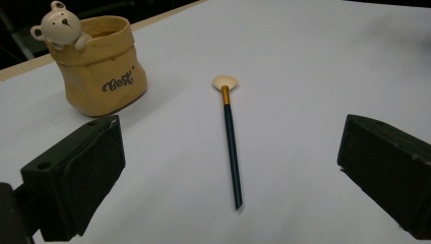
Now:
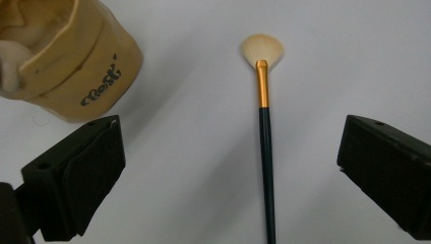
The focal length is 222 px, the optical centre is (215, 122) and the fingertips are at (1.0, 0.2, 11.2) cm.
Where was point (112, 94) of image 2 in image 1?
[122, 94]
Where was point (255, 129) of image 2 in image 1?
[222, 128]
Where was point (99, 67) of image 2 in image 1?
[123, 66]
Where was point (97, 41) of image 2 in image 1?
[127, 49]
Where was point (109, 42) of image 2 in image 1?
[132, 56]
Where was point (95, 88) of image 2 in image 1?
[115, 79]
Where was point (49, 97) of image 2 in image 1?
[89, 69]
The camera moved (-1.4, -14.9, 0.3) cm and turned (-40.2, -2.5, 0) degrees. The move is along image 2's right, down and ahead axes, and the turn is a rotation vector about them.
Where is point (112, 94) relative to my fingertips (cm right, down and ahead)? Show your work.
Same point in image 1: (122, 94)
Lens distortion: small
With the camera's turn undone = (122, 94) rotated by (40.2, 2.5, 0) degrees = (94, -116)
Shift in y = -116 - 94 = -210 px
Pixels from centre = -116 - 122 = -238 px
Depth = (focal length * move down - pixels from centre * move ahead) / shift = (222 * (-14.9) - (-238) * 0.3) / (-210) = (-3307.8 - (-71.4)) / (-210) = -3236.4 / (-210) = 15.4 cm
Right of the camera = (x - centre x) * depth / focal length = (112 - 215) * 15.4 / 222 = -7.1 cm
Down from the camera = (y - centre y) * depth / focal length = (94 - 122) * 15.4 / 222 = -1.9 cm
From the fingertips = (right, down, depth) - fingertips = (-7.1, -1.9, 15.4) - (1.0, 0.2, 11.2) = (-8.1, -2.1, 4.2) cm
Is that point where the fingertips would close? no
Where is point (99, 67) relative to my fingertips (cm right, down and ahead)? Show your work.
Same point in image 1: (123, 66)
Lens distortion: small
With the camera's turn undone = (123, 66) rotated by (40.2, 2.5, 0) degrees = (79, -182)
Shift in y = -182 - 67 = -249 px
Pixels from centre = -182 - 122 = -304 px
Depth = (focal length * move down - pixels from centre * move ahead) / shift = (222 * (-14.9) - (-304) * 0.3) / (-249) = (-3307.8 - (-91.2)) / (-249) = -3216.6 / (-249) = 12.9 cm
Right of the camera = (x - centre x) * depth / focal length = (99 - 215) * 12.9 / 222 = -6.7 cm
Down from the camera = (y - centre y) * depth / focal length = (67 - 122) * 12.9 / 222 = -3.2 cm
From the fingertips = (right, down, depth) - fingertips = (-6.7, -3.2, 12.9) - (1.0, 0.2, 11.2) = (-7.7, -3.4, 1.7) cm
Is that point where the fingertips would close? no
